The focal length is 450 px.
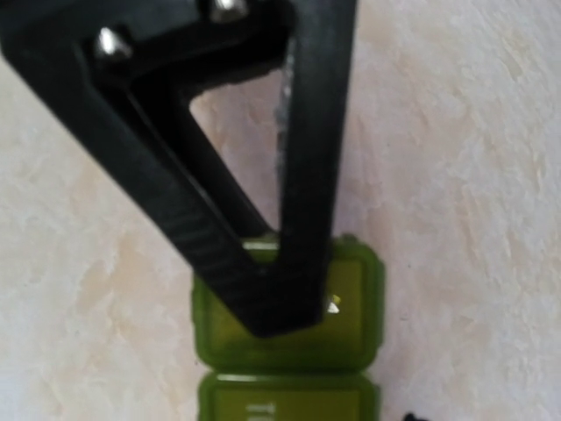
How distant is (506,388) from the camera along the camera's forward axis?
30.0 cm

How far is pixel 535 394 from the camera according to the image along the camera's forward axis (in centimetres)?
30.9

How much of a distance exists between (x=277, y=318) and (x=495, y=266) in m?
0.298

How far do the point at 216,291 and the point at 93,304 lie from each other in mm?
161

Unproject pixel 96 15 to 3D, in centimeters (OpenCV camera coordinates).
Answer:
(-2.9, -3.2, 6.7)

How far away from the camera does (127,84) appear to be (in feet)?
0.278

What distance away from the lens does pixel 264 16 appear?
73mm

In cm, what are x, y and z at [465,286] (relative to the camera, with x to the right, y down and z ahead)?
(13.9, 5.6, 31.2)

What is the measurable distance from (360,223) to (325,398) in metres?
0.210

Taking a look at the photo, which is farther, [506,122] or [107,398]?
[506,122]

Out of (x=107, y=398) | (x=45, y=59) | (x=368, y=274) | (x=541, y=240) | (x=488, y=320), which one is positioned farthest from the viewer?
(x=541, y=240)

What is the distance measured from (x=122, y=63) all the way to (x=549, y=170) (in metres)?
0.432

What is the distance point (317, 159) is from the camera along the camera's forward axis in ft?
0.258

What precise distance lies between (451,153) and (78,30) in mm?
330

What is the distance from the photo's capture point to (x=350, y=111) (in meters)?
0.320

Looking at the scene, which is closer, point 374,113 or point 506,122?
point 374,113

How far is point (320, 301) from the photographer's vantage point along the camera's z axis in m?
0.087

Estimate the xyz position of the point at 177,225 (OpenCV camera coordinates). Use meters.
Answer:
(-0.019, 0.003, 0.084)

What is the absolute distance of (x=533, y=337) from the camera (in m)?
0.325

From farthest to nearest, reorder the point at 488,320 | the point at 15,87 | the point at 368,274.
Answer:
the point at 488,320 → the point at 15,87 → the point at 368,274

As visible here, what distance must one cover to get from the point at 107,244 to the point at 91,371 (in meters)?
0.067

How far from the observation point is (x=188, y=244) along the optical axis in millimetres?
85

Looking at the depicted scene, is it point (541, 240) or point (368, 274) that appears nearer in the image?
point (368, 274)
